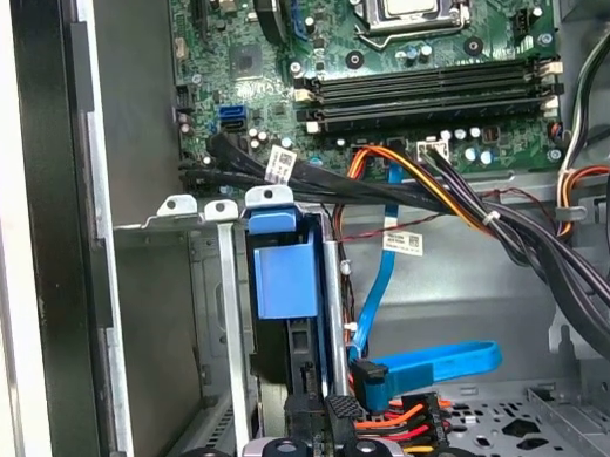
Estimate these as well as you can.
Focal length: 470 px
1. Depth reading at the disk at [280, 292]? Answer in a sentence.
I'd say 168 mm.
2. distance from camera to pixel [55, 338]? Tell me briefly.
Around 156 mm.
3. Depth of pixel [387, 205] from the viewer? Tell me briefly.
Somewhere near 266 mm.
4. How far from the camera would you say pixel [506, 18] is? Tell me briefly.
299 mm or so.
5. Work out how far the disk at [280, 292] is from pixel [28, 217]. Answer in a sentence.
It comes to 92 mm.
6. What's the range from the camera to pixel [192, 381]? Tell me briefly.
About 298 mm.
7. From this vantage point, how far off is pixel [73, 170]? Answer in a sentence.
Pixel [73, 170] sits about 156 mm away.
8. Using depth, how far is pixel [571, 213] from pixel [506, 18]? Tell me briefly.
Approximately 131 mm.
